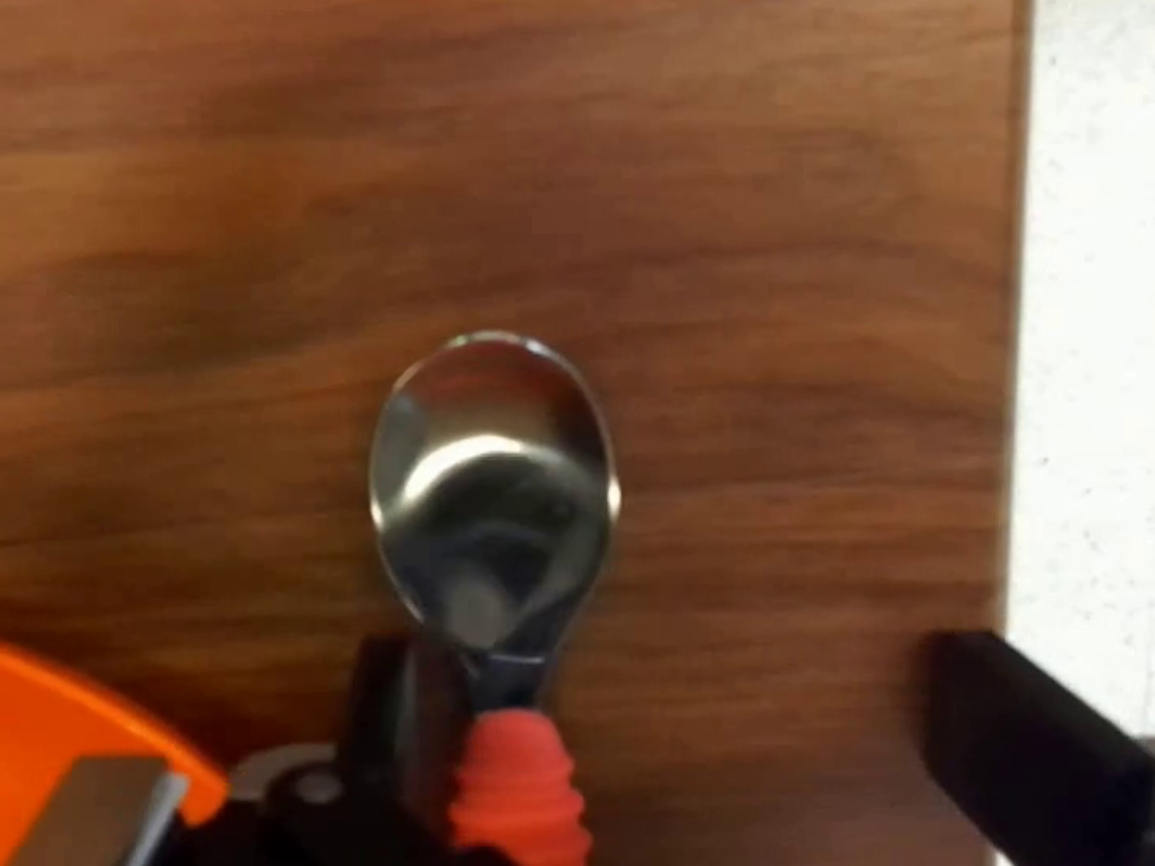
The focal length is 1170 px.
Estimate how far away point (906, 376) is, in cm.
15.1
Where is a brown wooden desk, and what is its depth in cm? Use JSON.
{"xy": [801, 296], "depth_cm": 14.9}
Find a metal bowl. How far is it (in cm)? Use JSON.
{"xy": [494, 489], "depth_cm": 15.0}
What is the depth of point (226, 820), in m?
0.121
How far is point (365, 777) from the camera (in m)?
0.124
